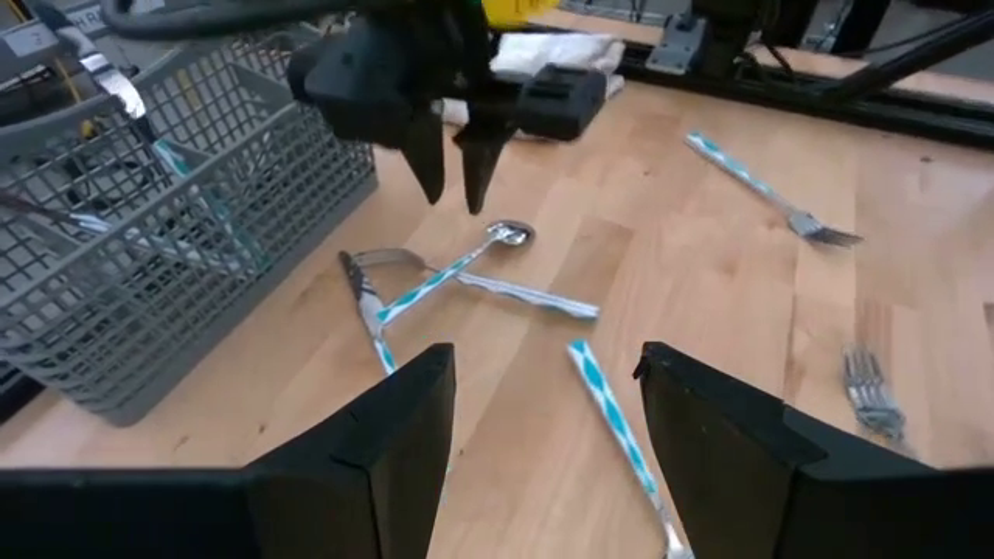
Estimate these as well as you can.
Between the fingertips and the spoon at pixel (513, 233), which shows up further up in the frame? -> the spoon at pixel (513, 233)
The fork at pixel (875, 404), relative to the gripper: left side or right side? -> right
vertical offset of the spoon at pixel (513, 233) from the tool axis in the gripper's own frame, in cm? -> 5.6 down
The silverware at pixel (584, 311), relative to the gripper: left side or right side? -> right
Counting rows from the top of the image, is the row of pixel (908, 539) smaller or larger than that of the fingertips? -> larger
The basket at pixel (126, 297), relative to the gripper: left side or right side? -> left
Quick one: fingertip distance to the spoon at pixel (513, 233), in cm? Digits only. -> 35.2
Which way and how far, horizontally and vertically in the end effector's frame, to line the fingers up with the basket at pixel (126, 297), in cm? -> 24.2 left, then 5.7 down
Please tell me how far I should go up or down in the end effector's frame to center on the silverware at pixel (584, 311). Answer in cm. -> 9.7 down
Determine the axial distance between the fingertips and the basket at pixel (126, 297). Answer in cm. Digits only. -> 18.9
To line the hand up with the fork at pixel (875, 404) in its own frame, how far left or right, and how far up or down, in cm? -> 24.8 right, then 14.0 down
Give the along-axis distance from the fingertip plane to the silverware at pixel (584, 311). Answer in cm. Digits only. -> 26.3
